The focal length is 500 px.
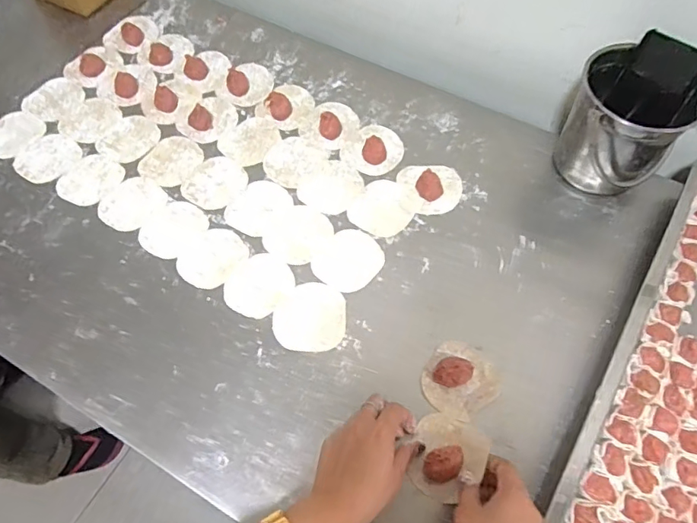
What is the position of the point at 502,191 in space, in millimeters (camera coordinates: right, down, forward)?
(198, -89, 644)

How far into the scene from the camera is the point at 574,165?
649 millimetres

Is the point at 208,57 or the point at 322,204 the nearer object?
the point at 322,204

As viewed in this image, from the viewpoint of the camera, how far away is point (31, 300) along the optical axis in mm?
582

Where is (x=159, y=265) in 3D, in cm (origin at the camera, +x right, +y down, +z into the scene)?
(-22.5, 0.5, 59.7)

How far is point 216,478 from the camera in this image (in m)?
0.49

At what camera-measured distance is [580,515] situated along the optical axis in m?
0.44

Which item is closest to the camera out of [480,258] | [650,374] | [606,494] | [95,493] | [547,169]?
[606,494]

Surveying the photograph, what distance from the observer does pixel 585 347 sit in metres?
0.55

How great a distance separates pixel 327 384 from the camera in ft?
1.74

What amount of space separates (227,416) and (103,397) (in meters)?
0.13

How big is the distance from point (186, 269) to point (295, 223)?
0.466 feet

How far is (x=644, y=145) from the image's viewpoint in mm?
570

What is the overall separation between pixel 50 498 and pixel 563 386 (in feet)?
3.94

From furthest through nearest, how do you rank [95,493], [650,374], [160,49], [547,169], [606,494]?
[95,493] > [160,49] > [547,169] > [650,374] > [606,494]

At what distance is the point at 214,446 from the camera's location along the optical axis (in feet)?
1.65

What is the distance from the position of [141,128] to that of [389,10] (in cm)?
41.5

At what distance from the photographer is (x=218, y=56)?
76.0cm

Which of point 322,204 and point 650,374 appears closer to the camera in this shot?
point 650,374

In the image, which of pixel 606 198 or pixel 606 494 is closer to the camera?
pixel 606 494

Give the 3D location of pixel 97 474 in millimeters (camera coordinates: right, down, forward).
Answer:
(-603, 512, 1204)

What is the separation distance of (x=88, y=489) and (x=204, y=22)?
1075 mm

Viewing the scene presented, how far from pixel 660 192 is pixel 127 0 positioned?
33.47 inches
